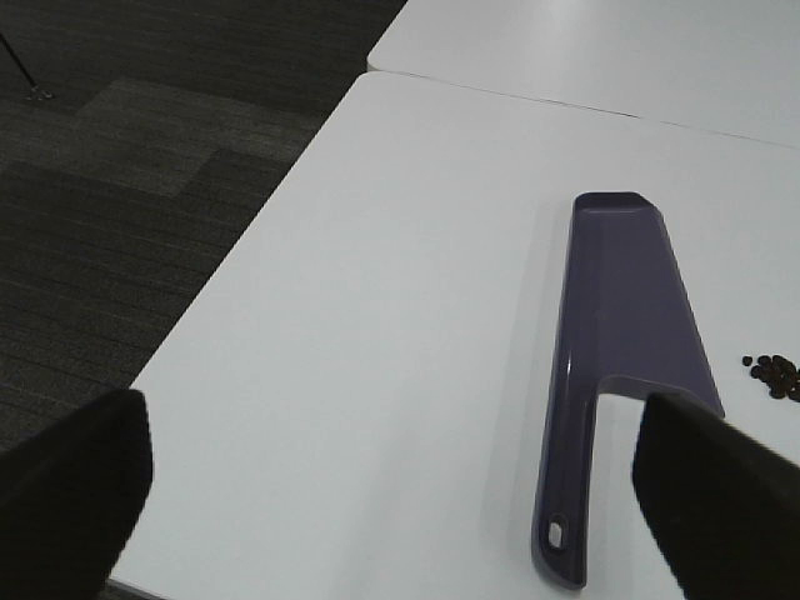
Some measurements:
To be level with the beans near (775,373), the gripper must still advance 0.279 m.
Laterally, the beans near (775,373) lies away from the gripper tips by 0.270 m right.
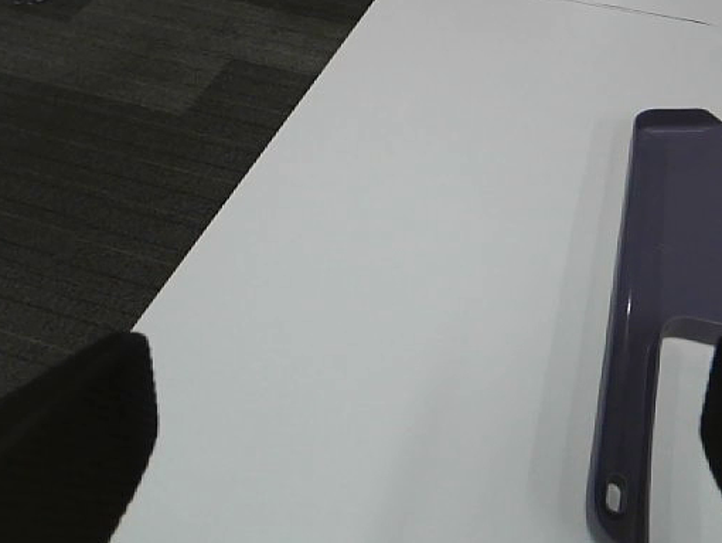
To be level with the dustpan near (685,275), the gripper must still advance 0.299 m.
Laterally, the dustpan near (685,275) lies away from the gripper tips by 0.165 m right.
